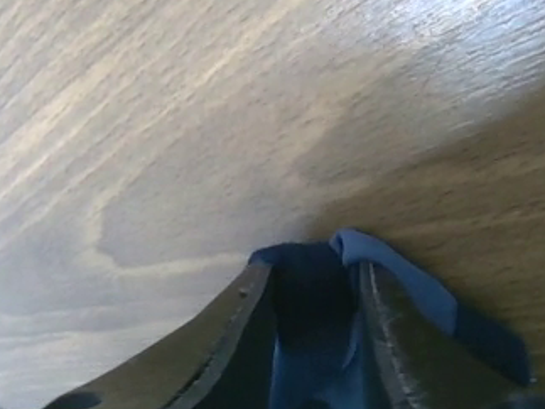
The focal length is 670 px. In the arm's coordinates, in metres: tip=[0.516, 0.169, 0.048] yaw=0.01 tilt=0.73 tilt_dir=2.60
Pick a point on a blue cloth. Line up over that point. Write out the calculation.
Blue cloth: at (319, 396)
Spot straight below the gripper: (315, 275)
Error right in the image: about 0.008 m
Error up in the image: about -0.025 m
Image right, in the arm's axes = (cos(yaw), sin(yaw)) = (cos(0.01), sin(0.01)) = (1.000, 0.010)
Image up, in the arm's axes = (-sin(yaw), cos(yaw)) = (-0.010, 1.000)
Move = error right * image right + error up * image up = 0.008 * (1.000, 0.010) + (-0.025) * (-0.010, 1.000) = (0.008, -0.025) m
Goal = tip + move = (0.516, 0.169) + (0.008, -0.025) = (0.524, 0.144) m
Length of the move = sqrt(0.008^2 + (-0.025)^2) = 0.026 m
Lined up before moving (within 0.02 m)? 0.026 >= 0.02, so no
